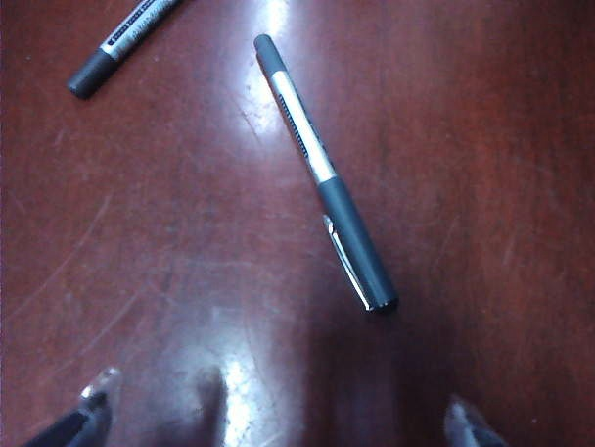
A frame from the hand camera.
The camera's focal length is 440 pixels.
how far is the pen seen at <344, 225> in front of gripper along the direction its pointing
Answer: around 0.095 m
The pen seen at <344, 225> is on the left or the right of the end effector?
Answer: right
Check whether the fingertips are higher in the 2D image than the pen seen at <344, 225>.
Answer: no
